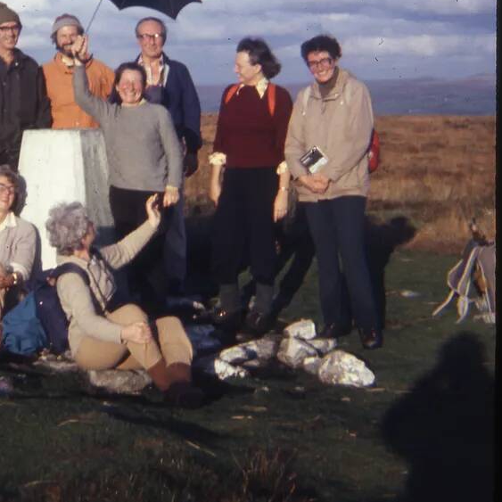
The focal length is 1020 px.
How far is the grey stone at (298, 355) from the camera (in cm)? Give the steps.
Opposite edges: (276, 355), (320, 355)
Real size ≈ 29.3 cm
Size in pixels = 320 − 276 = 44 px
Depth = focal length × real size ÷ size in pixels = 1020 × 29.3 ÷ 44 = 679.2 cm
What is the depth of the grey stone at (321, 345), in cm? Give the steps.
Opposite edges: (309, 343), (338, 343)
Real size ≈ 20.0 cm
Size in pixels = 338 − 309 = 29 px
Depth = focal length × real size ÷ size in pixels = 1020 × 20.0 ÷ 29 = 703.4 cm
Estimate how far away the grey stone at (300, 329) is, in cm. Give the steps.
Opposite edges: (283, 329), (317, 333)
Real size ≈ 23.6 cm
Size in pixels = √((317 − 283)² + (333 − 329)²) = 34 px
Depth = focal length × real size ÷ size in pixels = 1020 × 23.6 ÷ 34 = 708.0 cm
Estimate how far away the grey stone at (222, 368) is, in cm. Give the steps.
Opposite edges: (201, 358), (248, 377)
Real size ≈ 32.0 cm
Size in pixels = √((248 − 201)² + (377 − 358)²) = 51 px
Depth = focal length × real size ÷ size in pixels = 1020 × 32.0 ÷ 51 = 640.0 cm
